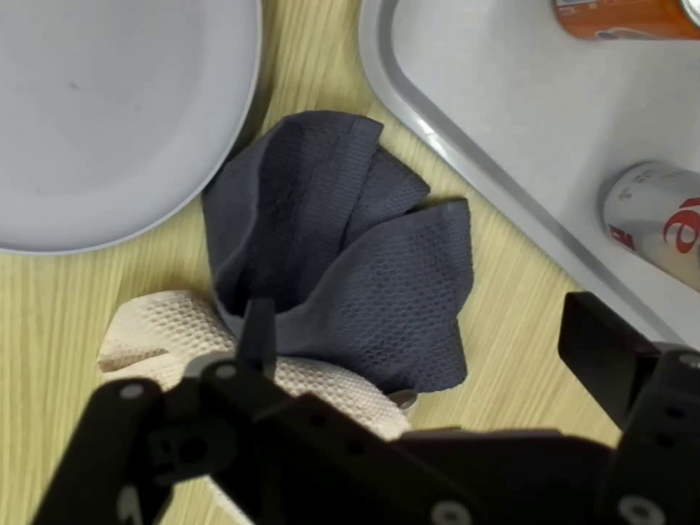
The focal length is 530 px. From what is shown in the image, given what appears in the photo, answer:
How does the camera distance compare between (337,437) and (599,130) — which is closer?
(337,437)

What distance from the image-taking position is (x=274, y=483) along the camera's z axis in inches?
3.76

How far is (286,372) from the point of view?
309mm

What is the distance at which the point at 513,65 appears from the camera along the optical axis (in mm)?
312

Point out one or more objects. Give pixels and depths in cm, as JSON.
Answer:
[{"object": "dark blue-grey cloth", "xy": [386, 305], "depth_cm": 32.5}, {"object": "cream cloth", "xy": [168, 328], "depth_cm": 30.7}]

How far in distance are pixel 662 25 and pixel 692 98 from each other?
0.378ft

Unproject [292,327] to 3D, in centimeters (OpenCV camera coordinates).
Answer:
(-3.1, 3.5, 28.5)

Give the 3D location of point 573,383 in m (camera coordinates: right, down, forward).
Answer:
(0.164, 0.090, 0.405)

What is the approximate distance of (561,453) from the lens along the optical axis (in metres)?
0.092

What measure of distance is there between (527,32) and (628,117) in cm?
8.3

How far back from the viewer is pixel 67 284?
33.8 cm

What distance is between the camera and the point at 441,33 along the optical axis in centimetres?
30.1

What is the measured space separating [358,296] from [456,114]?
12.3 centimetres

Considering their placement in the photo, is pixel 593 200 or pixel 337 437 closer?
pixel 337 437

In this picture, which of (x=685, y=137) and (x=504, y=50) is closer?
(x=504, y=50)

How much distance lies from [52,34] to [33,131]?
2.18 inches

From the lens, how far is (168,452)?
0.103 meters

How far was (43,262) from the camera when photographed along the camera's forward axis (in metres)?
0.331
